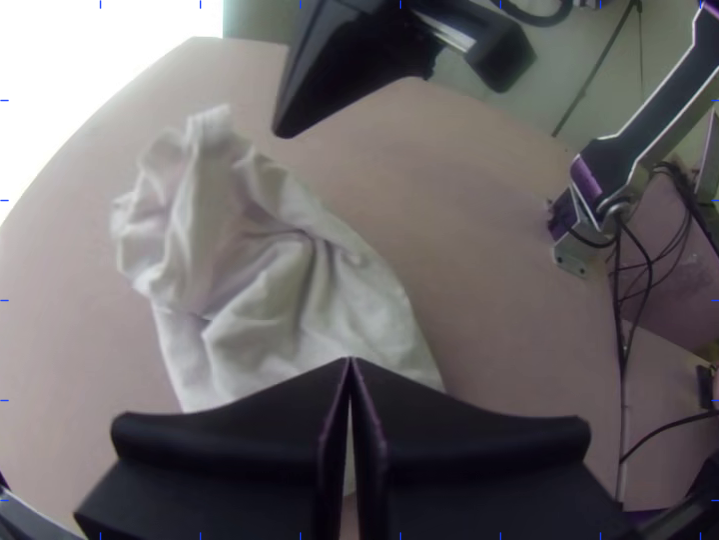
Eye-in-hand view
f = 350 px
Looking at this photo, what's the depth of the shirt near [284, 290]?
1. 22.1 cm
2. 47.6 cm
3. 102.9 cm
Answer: 1
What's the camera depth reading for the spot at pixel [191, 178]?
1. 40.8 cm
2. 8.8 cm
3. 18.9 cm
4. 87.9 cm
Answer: 3
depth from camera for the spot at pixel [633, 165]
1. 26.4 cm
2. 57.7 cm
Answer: 1
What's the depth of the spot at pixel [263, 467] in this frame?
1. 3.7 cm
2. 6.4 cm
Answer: 1
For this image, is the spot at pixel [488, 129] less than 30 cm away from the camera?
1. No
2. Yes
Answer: 1
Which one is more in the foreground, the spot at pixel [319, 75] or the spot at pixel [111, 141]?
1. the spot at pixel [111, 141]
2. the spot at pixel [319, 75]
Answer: 2
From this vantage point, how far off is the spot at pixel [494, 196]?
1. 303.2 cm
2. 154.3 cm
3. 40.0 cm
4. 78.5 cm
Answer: 3
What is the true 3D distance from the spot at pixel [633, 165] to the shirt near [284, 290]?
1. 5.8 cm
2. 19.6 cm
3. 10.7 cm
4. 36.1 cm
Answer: 4
